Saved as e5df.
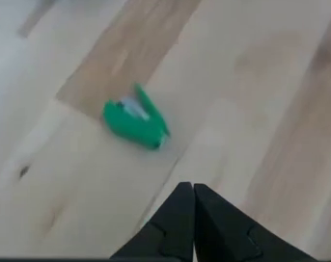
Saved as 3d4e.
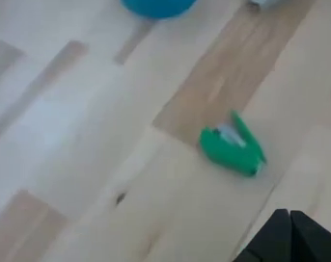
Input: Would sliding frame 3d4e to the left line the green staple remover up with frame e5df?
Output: yes
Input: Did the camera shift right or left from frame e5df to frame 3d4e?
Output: left
